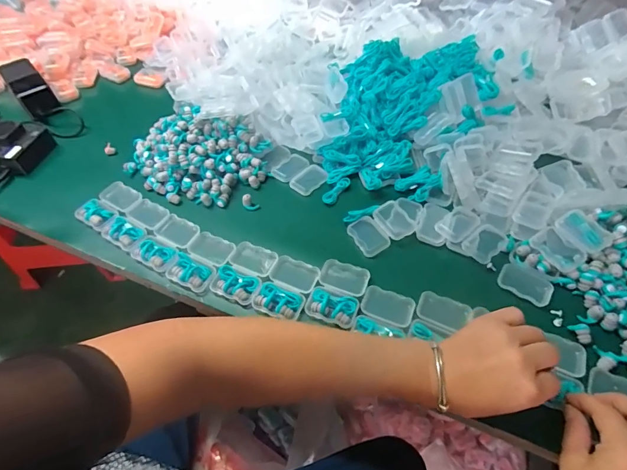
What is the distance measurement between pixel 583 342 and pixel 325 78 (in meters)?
0.524

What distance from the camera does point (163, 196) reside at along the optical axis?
0.536 metres

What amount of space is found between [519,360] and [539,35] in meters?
0.549

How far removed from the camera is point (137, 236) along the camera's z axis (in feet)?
1.593

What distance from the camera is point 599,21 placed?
23.44 inches

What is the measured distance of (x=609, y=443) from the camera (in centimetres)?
28.6

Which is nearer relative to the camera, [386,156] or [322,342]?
[322,342]

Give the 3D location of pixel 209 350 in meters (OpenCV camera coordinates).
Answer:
(-0.075, 0.083, 0.271)

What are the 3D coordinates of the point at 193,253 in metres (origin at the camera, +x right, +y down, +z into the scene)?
(-0.150, 0.022, 0.473)

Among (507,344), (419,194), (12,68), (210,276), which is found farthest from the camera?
(12,68)

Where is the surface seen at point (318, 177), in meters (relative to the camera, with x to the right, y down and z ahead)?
(0.008, -0.084, 0.554)

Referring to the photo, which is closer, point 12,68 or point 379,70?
point 379,70

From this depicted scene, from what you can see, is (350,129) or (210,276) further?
(350,129)

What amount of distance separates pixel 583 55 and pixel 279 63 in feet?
1.618

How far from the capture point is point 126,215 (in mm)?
520

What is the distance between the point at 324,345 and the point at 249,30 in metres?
0.714

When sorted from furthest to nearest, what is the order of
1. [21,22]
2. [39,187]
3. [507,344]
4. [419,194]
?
[21,22], [39,187], [419,194], [507,344]

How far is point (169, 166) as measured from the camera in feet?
1.753

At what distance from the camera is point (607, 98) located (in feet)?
1.876

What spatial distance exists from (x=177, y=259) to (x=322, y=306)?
18.8 cm

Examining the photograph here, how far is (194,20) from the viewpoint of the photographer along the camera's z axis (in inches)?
30.61

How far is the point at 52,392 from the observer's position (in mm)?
213

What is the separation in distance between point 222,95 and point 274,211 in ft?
0.708
